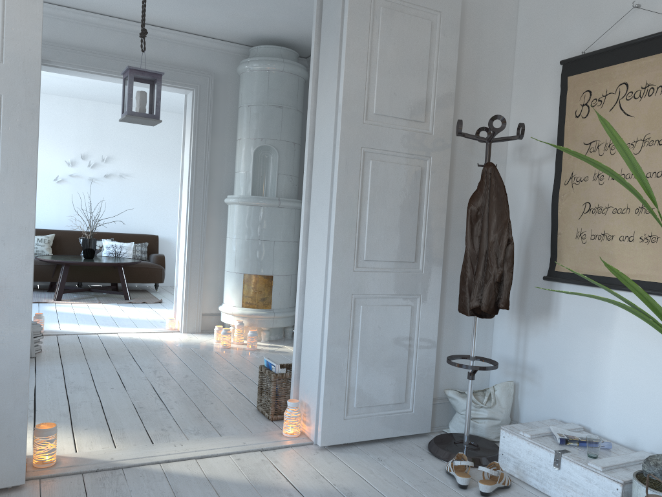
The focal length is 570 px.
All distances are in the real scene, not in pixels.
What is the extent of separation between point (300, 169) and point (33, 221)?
13.2ft

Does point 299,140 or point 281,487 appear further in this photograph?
point 299,140

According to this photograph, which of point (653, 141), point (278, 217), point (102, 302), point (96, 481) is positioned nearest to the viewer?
point (96, 481)

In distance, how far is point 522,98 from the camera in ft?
10.6

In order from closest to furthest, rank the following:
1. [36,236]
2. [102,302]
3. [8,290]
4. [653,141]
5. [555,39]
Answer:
[8,290]
[653,141]
[555,39]
[102,302]
[36,236]

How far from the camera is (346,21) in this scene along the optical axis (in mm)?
2696

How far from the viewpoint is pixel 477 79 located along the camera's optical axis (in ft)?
10.4

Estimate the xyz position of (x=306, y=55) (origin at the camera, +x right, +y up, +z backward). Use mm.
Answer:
(-243, 2044, -5756)

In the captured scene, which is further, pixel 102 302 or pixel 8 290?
pixel 102 302

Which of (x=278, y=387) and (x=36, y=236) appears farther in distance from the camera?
(x=36, y=236)

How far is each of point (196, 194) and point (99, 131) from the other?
420 centimetres

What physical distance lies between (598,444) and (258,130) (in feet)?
12.8

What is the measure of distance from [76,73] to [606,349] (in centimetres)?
472

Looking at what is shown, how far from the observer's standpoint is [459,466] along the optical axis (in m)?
2.67

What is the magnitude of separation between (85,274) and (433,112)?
20.9 feet

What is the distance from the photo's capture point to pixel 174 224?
369 inches

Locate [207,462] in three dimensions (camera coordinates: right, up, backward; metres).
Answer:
(-0.56, -0.92, -2.58)

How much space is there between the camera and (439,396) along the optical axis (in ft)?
10.6

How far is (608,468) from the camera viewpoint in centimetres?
225

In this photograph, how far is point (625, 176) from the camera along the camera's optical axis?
261 centimetres

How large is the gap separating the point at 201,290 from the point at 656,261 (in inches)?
161

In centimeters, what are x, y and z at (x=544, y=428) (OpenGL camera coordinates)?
(99, -79, -267)

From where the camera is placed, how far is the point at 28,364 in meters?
2.19
